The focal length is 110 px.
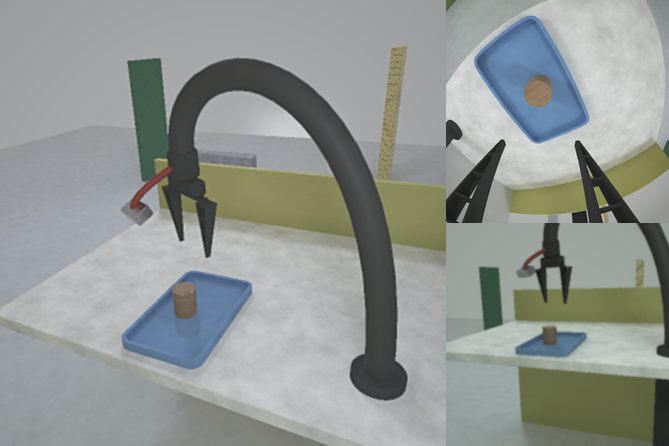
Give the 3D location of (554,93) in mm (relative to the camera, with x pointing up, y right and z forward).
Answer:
(42, -7, 244)

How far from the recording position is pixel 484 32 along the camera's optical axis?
1.906 ft

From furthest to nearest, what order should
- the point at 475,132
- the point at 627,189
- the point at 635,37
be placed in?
1. the point at 627,189
2. the point at 475,132
3. the point at 635,37

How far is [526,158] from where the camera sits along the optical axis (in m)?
0.364

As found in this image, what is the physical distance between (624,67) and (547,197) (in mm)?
659

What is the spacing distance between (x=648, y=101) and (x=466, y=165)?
32.48 inches

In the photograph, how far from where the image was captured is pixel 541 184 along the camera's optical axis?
0.490 metres

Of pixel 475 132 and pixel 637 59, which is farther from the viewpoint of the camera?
pixel 475 132

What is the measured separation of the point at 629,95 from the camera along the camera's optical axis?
260mm

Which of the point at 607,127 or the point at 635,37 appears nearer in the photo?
the point at 635,37

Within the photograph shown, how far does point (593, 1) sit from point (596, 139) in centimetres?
38.8

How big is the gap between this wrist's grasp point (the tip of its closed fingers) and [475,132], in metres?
0.308

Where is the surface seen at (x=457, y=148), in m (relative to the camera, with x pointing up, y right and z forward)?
(-0.186, -0.493, 0.345)

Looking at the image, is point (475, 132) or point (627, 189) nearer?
point (475, 132)

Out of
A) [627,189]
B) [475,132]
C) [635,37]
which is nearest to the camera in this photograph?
[635,37]

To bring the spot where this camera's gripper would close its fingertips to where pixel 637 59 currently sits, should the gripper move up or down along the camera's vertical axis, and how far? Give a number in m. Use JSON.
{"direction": "up", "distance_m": 0.178}

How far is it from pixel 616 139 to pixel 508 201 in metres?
0.709

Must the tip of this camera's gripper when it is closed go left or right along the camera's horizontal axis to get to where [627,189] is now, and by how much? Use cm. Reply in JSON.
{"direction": "right", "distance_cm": 34.4}

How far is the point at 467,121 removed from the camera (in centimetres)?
27.3

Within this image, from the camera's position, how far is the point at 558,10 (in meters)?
0.154

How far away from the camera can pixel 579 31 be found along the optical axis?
18.0 cm

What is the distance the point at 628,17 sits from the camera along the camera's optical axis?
0.503 ft

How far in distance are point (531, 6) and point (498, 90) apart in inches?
31.95

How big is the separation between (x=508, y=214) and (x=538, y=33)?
85.6 cm

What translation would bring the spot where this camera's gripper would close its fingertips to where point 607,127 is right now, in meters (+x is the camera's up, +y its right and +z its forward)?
(-0.010, 0.180, 0.179)

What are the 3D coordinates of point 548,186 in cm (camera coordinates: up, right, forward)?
(-43.1, -4.3, 51.6)

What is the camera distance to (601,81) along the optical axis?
23.9 cm
